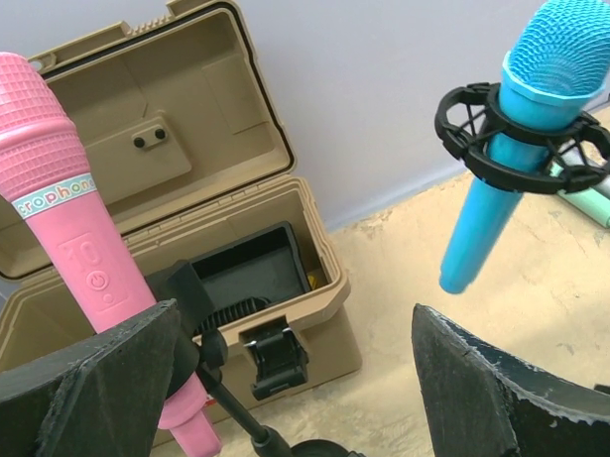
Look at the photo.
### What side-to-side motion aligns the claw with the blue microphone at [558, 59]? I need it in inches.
4.7 in to the right

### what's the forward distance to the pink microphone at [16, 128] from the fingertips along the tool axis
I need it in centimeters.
About 7.9 cm

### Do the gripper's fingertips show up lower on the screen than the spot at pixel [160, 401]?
No

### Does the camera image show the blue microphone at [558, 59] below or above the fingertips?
Above

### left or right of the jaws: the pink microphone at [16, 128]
Left

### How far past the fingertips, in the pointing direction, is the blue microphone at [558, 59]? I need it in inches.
About 4.3 in

